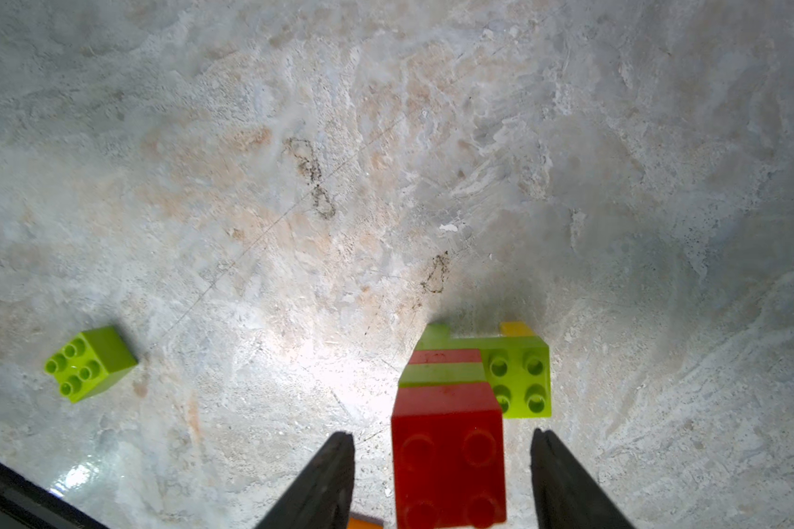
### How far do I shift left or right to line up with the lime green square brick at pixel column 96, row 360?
left: 22 cm

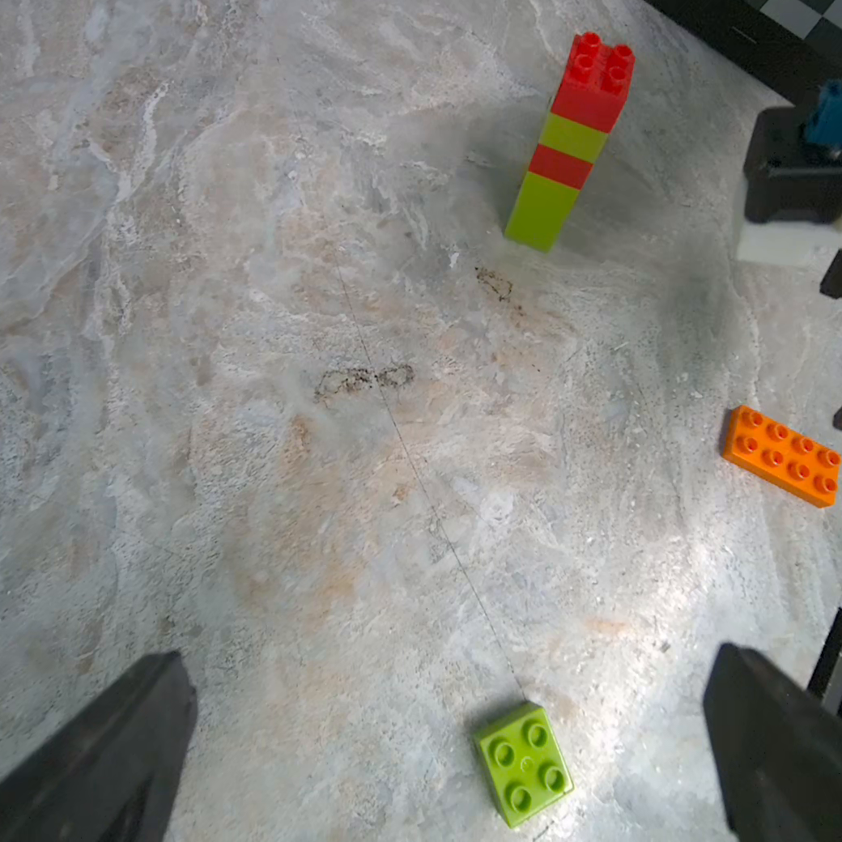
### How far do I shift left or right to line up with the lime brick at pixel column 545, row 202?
right: 6 cm

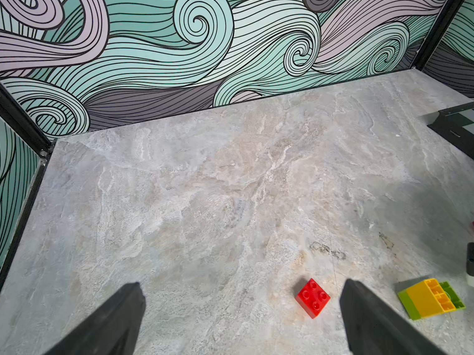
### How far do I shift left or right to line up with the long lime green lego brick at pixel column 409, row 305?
right: 23 cm

